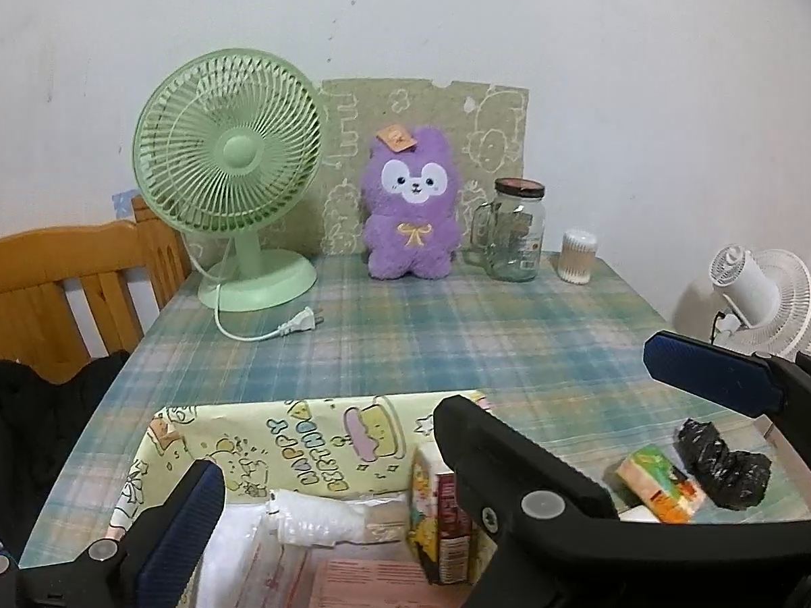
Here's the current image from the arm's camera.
- the purple plush how wide
Measure in inches. Leave out the unit.
= 4.9
- Pick the nearer of the small carton at (438, 537) and the green fan.
= small carton
